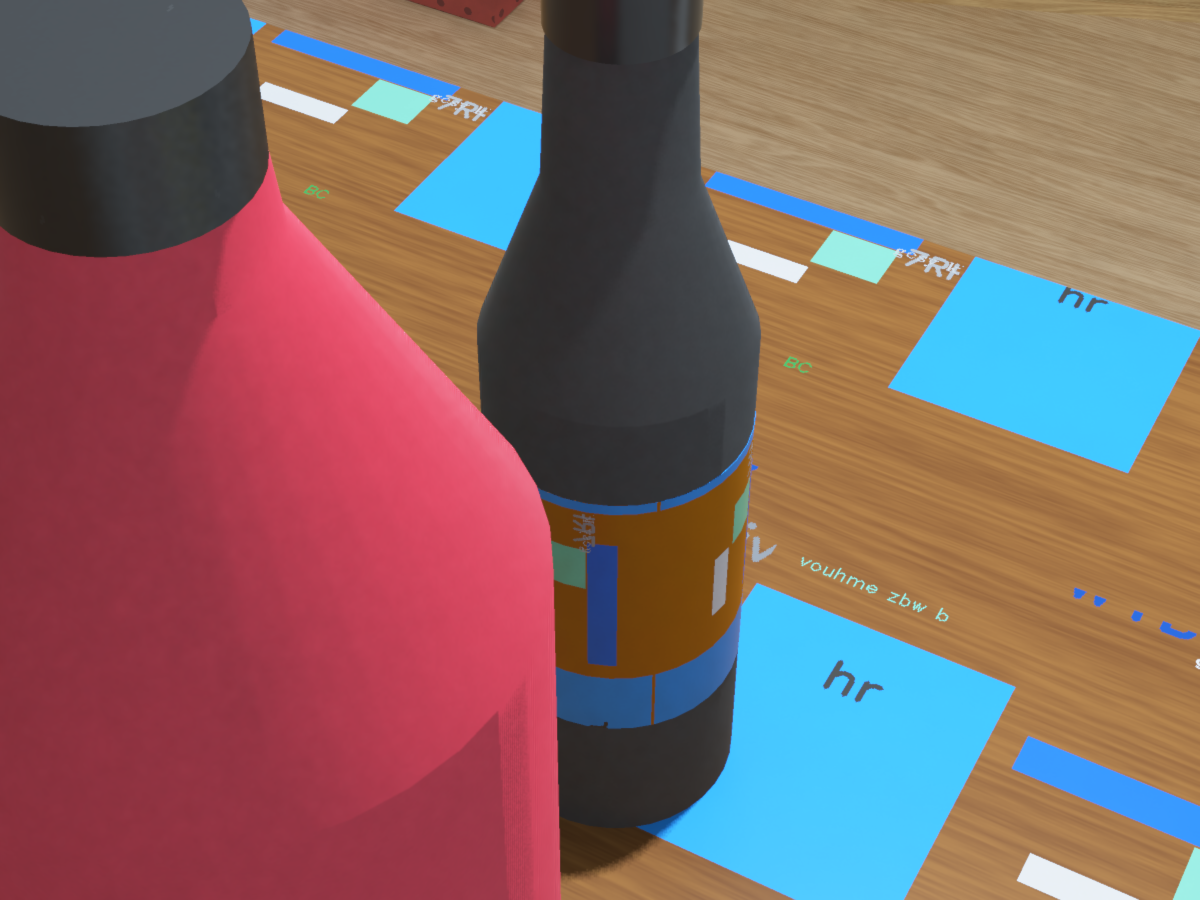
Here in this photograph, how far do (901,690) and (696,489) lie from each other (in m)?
0.135

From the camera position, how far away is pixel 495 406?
433 mm

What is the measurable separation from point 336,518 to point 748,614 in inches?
13.56

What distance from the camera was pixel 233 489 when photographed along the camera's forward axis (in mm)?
221

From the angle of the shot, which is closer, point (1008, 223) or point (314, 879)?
point (314, 879)

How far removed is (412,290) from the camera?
2.165ft

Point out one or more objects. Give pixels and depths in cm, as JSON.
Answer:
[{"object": "bottle", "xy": [630, 408], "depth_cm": 41.5}]

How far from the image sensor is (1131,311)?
2.142 ft

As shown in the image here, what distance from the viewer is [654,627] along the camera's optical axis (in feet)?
1.515

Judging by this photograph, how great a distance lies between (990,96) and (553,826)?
185.3 centimetres

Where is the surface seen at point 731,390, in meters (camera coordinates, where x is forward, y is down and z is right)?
(0.424, -0.012, 0.027)

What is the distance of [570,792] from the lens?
0.507 meters

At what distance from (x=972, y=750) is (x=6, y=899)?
1.085 ft

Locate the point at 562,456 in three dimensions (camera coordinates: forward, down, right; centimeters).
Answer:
(42.6, 0.1, -0.8)

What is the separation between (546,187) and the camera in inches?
15.90

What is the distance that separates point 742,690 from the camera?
0.544m

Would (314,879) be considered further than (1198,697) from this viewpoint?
No

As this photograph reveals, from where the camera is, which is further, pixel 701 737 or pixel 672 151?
pixel 701 737
